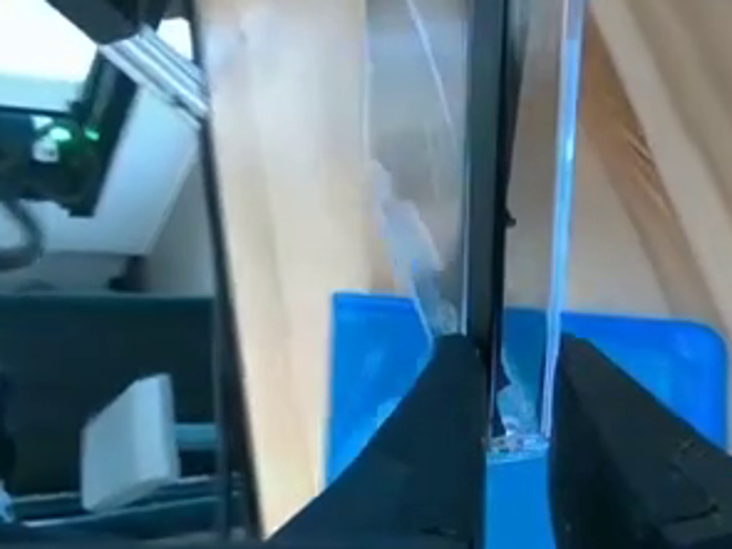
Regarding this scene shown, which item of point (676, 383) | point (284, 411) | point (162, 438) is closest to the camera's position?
point (676, 383)

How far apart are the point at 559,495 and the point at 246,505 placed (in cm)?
26.8

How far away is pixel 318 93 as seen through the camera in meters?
0.283

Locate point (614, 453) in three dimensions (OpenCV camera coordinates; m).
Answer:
(0.022, 0.016, 0.071)

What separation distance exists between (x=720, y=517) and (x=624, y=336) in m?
0.091

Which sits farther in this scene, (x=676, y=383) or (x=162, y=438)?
(x=162, y=438)

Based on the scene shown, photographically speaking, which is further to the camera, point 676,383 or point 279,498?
point 279,498

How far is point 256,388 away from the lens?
32.5cm

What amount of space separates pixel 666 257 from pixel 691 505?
0.290ft

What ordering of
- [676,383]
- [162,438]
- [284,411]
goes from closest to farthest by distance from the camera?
[676,383]
[284,411]
[162,438]

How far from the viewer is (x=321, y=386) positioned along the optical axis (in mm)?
268

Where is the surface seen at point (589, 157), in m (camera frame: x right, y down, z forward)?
(0.045, -0.024, 0.160)

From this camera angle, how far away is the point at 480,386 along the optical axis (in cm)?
8.9

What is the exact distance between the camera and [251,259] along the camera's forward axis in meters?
0.333

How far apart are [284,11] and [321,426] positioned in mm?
161

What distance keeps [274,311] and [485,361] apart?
0.215 m

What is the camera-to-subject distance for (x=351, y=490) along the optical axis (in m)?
0.067

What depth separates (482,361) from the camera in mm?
98

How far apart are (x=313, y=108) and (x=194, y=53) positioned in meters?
0.168

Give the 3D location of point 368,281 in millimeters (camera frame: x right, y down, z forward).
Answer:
(1, 2, 246)

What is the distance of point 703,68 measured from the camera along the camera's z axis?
0.136 meters

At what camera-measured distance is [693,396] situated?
13.5cm
